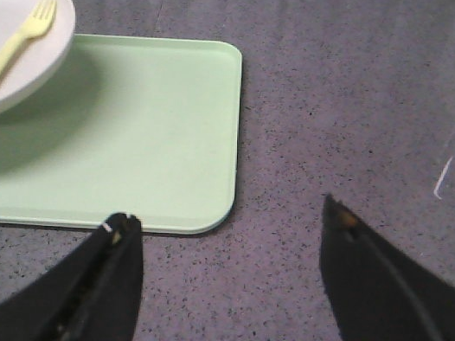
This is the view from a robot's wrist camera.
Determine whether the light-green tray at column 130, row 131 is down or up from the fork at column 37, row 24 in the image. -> down
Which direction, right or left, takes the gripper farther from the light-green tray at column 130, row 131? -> right
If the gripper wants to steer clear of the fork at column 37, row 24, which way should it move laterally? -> right
